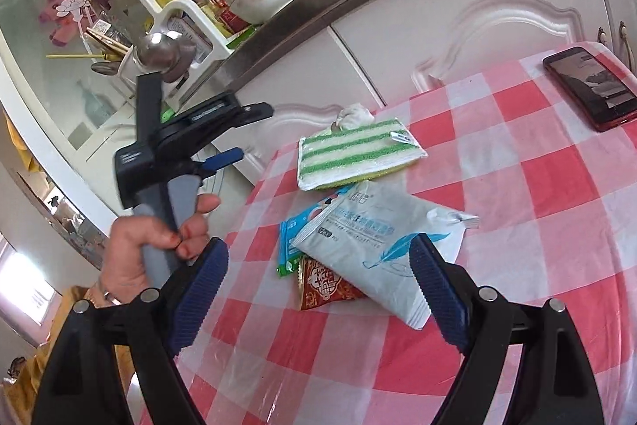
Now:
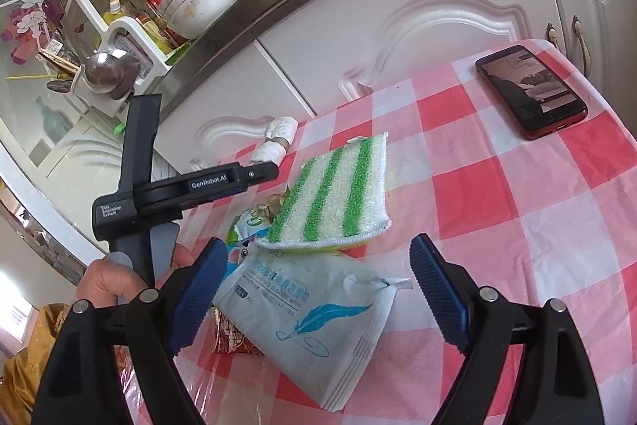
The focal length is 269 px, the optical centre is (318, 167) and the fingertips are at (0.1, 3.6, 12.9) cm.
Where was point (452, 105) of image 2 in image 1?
[528, 98]
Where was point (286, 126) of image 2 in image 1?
[356, 114]
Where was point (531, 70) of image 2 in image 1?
[594, 69]
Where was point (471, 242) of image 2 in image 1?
[564, 218]
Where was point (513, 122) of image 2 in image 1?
[585, 115]
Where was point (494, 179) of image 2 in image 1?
[575, 165]
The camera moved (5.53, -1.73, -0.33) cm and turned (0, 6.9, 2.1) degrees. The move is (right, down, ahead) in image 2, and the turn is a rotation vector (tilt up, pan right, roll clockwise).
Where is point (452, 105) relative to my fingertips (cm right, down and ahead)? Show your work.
Match in image 1: (528, 98)
Lens distortion: too large to triangulate
Estimated depth ≈ 23.6 cm
Right of the camera ≈ 13.2 cm
Down from the camera ≈ -6.1 cm
Offset = (right, down, depth) − fingertips = (13.2, -6.1, 23.6) − (0.1, 3.6, 12.9) = (13.1, -9.7, 10.7) cm
Would closing now pinch that exact spot? no
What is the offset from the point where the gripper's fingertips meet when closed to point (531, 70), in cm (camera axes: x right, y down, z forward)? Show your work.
Match in image 1: (594, 69)
Lens distortion: too large to triangulate
Estimated depth ≈ 18.4 cm
Right of the camera ≈ 20.4 cm
Down from the camera ≈ -9.3 cm
Offset = (right, down, depth) − fingertips = (20.4, -9.3, 18.4) − (0.1, 3.6, 12.9) = (20.3, -12.9, 5.5) cm
Would closing now pinch that exact spot? no
